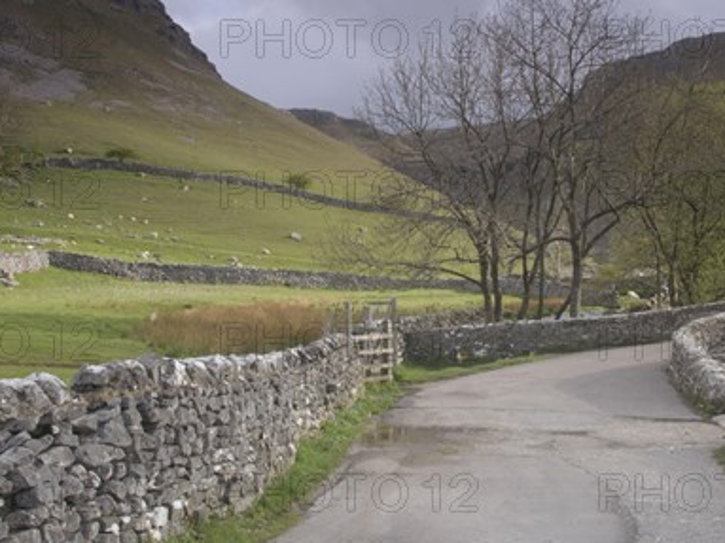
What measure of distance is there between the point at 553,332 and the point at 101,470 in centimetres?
2593

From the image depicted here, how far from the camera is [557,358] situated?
32.7m

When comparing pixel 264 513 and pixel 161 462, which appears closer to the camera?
pixel 161 462

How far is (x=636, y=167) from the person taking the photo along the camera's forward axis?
146ft

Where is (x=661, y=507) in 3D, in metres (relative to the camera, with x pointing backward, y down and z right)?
(-13.85, 3.27, 4.13)

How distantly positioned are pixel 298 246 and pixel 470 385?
50.9 m

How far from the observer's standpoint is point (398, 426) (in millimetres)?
21216

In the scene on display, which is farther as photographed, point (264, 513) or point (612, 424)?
point (612, 424)

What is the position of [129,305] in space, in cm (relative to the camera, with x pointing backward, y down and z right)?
(-3735, 124, -851)

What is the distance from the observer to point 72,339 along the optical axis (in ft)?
89.5

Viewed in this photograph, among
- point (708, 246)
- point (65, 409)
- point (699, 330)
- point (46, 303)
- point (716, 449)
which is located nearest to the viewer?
point (65, 409)

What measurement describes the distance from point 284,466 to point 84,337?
13.6 metres

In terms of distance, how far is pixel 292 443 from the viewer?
16732 millimetres

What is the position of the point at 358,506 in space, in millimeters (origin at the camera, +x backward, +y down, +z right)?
(-14266, 3293, -48)

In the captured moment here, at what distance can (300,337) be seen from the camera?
29.2m

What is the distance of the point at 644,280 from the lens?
60.9 metres

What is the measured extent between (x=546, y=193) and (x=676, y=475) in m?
37.6

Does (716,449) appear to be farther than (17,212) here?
No

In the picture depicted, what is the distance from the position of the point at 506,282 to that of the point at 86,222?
30.1m

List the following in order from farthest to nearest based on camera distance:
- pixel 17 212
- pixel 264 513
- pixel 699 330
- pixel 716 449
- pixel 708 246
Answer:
pixel 17 212 → pixel 708 246 → pixel 699 330 → pixel 716 449 → pixel 264 513

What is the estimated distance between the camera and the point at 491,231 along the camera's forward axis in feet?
121

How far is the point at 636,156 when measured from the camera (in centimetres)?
4463

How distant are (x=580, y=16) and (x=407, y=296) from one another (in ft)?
75.3
